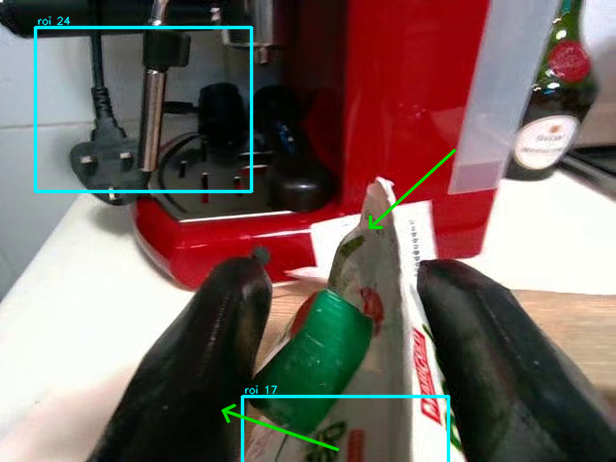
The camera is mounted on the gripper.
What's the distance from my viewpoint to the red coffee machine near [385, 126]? The depth is 0.208 m.
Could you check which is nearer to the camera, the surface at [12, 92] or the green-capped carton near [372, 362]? The green-capped carton near [372, 362] is closest.
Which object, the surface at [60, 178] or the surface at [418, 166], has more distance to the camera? The surface at [60, 178] is the more distant one.
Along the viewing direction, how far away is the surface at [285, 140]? Roughly 0.285 m from the viewpoint.
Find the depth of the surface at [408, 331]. Somewhere near 0.073 m.
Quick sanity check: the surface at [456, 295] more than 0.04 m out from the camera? yes
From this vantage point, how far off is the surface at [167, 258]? Maybe 0.233 m.
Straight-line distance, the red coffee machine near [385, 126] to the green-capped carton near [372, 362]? Estimated: 0.155 m.
